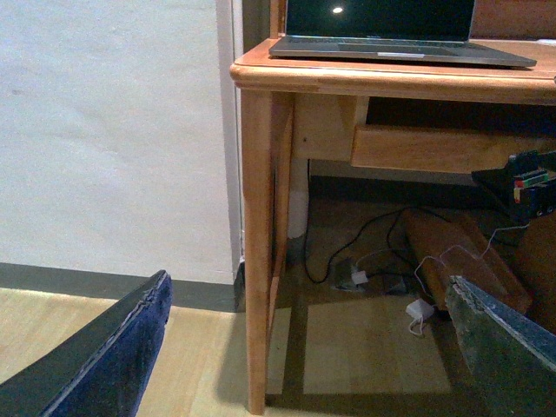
Prompt: Still short of the desk leg at column 258, row 243 after the jaws advance 5.9 inches straight ahead?
Response: yep

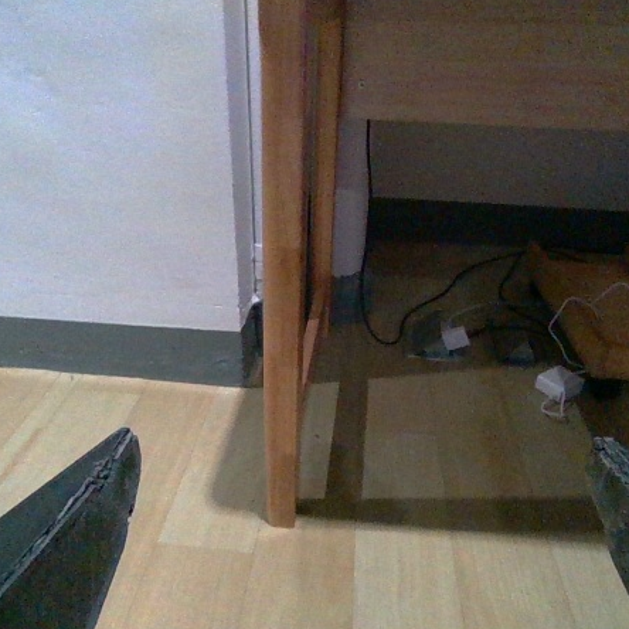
Prompt: Still short of the desk leg at column 282, row 271 after the jaws advance 28 inches straight ahead?
Response: nope

